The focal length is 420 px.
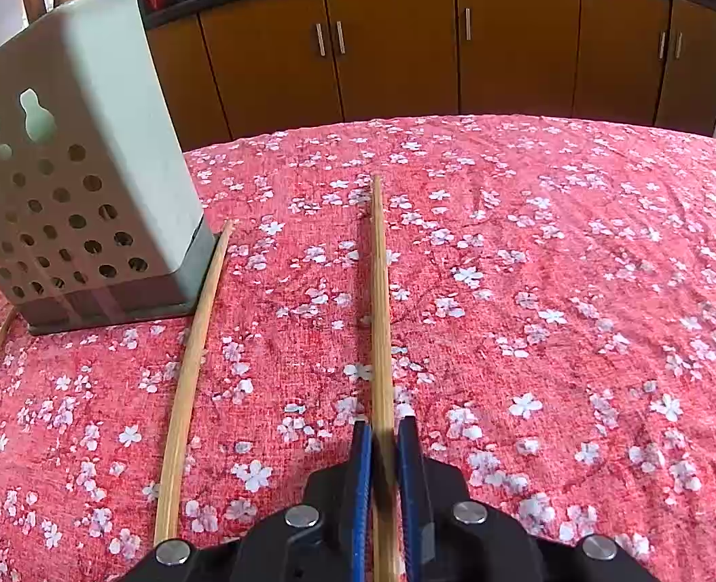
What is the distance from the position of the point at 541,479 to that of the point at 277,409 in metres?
0.091

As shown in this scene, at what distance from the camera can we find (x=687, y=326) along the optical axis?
141mm

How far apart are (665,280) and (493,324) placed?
0.096 meters

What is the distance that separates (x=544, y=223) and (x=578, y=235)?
0.062 feet

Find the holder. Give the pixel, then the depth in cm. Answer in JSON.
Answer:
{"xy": [60, 174], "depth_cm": 12.9}

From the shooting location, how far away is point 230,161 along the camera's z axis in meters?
0.294

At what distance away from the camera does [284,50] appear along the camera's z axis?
3.676ft

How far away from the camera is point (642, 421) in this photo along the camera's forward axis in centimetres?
11.5

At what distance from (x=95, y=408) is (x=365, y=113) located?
1.306 m

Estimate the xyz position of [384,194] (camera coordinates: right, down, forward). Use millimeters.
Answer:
(15, -54, 232)

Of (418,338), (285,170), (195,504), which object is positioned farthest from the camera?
(285,170)

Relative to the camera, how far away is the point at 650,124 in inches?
49.31

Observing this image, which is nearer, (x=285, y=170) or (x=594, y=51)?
(x=285, y=170)

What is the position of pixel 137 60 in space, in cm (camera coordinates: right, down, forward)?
(-8.9, -9.4, 13.3)

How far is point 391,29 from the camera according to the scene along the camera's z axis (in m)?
1.088

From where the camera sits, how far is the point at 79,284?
17.1cm

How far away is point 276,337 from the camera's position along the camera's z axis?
0.166 m

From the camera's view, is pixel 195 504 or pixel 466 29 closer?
pixel 195 504

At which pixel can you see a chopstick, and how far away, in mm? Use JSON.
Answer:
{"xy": [380, 296], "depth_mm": 170}
